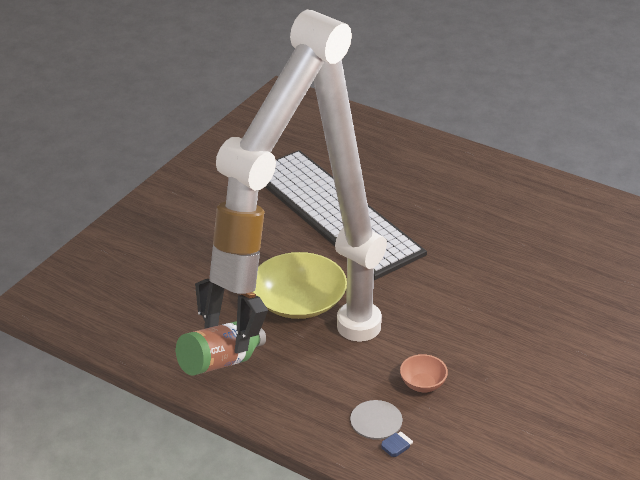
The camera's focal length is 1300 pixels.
Would you say the bottle @ (x=213, y=348) is behind the bowl @ (x=300, y=284), depth-wise, from the camera's view?
1) No 2) Yes
1)
Tell me how far into the scene the plug @ (x=396, y=444) sits, measured from the camera.
1) 1.00 m 2) 2.15 m 3) 4.62 m
2)
Could you check which is nearer to the camera, the coaster @ (x=376, y=419) or the spot at (x=84, y=181)?
1) the spot at (x=84, y=181) 2) the coaster @ (x=376, y=419)
2)
What's the depth to the spot at (x=407, y=376)?
1) 3.54 m 2) 1.47 m 3) 0.95 m 4) 2.28 m
4)
